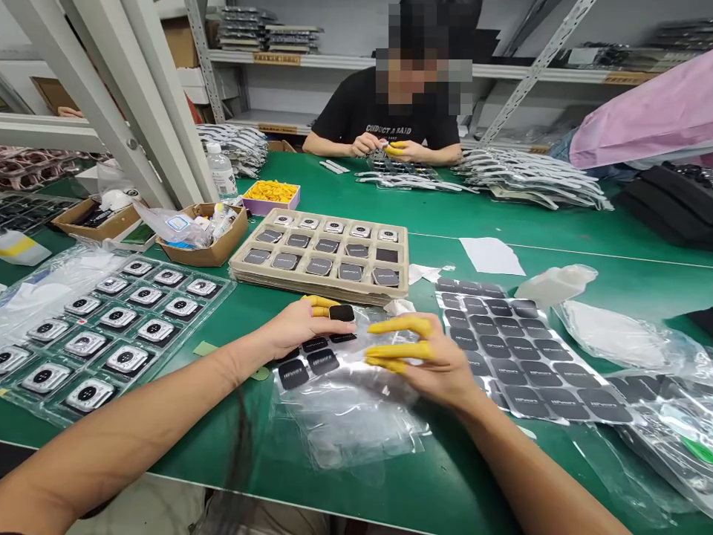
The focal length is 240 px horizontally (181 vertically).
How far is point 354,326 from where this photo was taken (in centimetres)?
33.2

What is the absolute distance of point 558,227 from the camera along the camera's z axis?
80.4 cm

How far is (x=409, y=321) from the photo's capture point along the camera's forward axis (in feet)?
0.94

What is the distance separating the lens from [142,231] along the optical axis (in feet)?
1.43

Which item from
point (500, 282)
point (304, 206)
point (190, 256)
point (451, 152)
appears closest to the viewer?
point (190, 256)

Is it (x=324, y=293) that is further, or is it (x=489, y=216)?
(x=489, y=216)

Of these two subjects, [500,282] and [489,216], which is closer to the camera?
[500,282]

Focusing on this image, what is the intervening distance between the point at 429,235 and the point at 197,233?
535 millimetres

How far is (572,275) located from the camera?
462 millimetres

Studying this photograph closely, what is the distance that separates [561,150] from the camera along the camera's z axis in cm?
108.3

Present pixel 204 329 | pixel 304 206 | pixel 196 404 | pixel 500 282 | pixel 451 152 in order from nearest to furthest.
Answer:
1. pixel 196 404
2. pixel 204 329
3. pixel 500 282
4. pixel 304 206
5. pixel 451 152

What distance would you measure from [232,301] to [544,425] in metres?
0.48

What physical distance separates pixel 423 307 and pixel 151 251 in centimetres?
56.8

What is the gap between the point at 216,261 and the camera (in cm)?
40.7

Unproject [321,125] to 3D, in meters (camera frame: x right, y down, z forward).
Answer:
(-0.134, -0.696, 0.887)

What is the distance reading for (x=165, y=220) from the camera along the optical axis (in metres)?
0.38

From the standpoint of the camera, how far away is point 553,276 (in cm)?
47.2

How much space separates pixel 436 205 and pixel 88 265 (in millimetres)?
885

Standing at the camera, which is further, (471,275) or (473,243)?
(473,243)

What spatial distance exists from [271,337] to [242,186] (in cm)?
73.8

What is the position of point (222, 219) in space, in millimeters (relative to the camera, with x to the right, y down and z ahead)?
(-273, -131, 440)

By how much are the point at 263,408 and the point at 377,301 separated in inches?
10.14

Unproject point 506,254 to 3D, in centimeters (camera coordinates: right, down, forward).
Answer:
(32.2, -3.7, 61.6)
